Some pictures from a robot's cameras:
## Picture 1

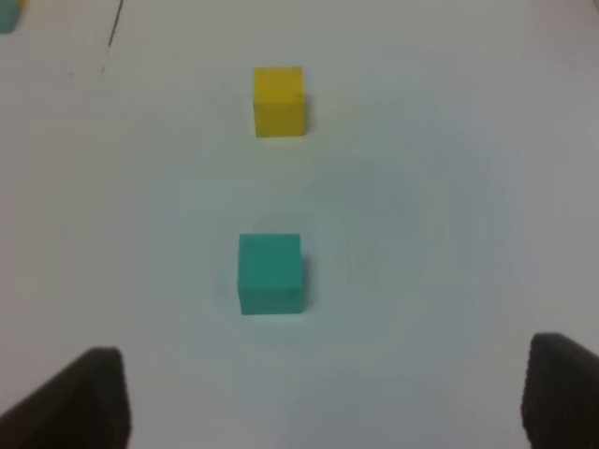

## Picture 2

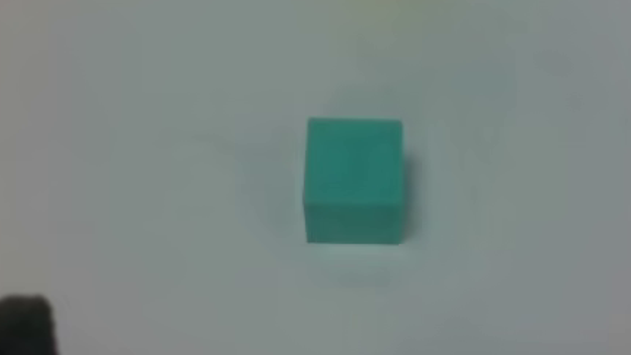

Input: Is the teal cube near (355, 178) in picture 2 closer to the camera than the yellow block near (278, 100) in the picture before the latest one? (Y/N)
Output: Y
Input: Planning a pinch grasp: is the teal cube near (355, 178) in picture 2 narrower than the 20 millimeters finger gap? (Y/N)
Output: N
